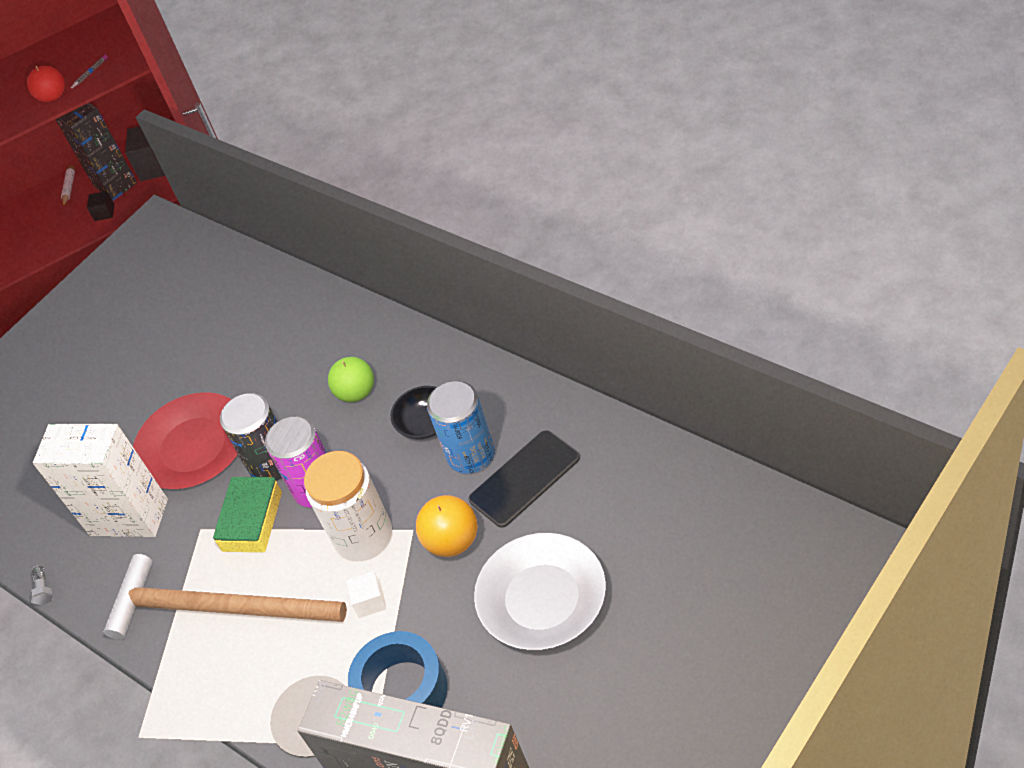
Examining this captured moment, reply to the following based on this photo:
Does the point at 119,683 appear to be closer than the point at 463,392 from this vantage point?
No

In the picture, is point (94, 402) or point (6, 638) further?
point (6, 638)

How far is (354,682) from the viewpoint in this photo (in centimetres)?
159.9

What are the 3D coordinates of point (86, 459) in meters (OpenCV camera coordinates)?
(-0.531, 0.094, 1.720)

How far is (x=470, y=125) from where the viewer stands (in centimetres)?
339.7

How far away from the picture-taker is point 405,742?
1433mm

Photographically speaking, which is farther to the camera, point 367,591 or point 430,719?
point 367,591

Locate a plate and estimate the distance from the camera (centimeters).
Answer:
(185, 441), 193.5 centimeters

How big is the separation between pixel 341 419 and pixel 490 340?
264mm

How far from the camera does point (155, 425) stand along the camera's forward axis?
1953 mm

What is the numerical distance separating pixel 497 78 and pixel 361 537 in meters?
2.024

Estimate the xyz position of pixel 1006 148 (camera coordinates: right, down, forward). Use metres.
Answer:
(1.083, -0.516, 3.021)

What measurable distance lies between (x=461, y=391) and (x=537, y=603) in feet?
0.930

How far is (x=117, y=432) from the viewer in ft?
5.739

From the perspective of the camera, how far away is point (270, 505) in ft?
5.941

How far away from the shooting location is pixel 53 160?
3.037 m

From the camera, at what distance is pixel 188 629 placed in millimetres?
1744

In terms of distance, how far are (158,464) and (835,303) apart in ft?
4.942

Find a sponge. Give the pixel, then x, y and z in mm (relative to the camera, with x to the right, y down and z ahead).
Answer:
(247, 514), at (-344, 170, 1796)
